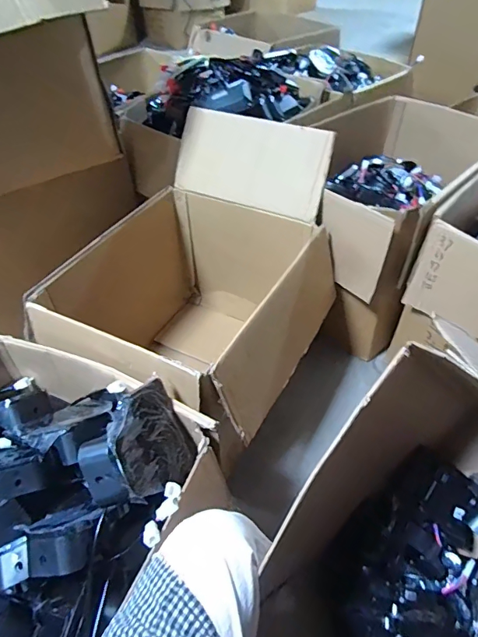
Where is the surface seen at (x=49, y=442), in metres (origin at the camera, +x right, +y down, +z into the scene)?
(-0.299, 0.196, 0.690)

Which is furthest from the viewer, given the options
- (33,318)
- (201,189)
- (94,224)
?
(94,224)

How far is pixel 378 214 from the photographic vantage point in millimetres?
958

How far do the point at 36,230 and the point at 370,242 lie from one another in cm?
87.9

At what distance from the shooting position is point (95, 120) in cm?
112.3

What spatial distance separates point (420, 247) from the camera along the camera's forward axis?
1025 millimetres

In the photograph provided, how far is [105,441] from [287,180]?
762mm

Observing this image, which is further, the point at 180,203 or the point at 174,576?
the point at 180,203

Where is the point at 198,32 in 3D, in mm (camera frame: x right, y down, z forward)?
(-203, -1448, 2216)

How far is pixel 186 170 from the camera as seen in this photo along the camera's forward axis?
120.2cm

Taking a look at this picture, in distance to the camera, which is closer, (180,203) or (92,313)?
(92,313)

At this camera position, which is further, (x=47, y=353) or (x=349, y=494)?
(x=47, y=353)

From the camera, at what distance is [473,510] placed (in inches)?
27.83

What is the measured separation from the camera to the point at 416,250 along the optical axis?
3.375ft

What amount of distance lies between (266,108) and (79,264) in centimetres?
71.7

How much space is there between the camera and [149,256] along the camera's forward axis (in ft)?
3.899

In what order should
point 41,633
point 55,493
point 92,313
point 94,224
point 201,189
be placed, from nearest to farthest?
point 41,633
point 55,493
point 92,313
point 201,189
point 94,224

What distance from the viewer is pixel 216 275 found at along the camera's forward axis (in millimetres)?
1404

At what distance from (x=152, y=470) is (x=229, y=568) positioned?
0.218 m

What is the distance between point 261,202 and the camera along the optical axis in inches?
45.10

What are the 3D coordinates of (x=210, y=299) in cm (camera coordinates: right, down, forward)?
(-9.3, -6.3, 143.6)

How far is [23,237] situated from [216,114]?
60.8 cm

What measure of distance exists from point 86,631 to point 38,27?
1.046 m
